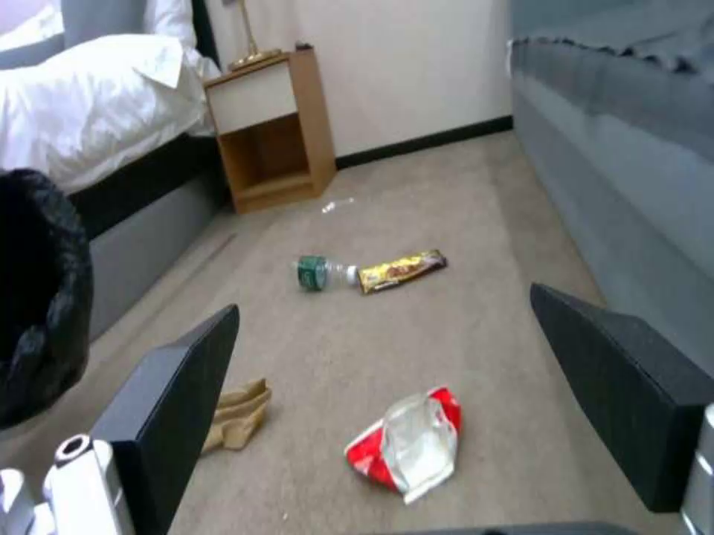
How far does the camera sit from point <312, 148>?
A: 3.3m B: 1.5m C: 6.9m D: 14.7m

B

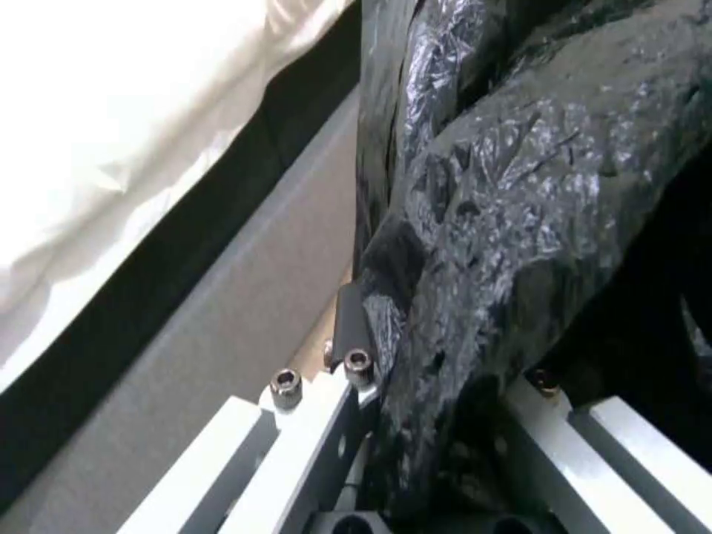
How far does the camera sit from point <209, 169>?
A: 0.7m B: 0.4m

B

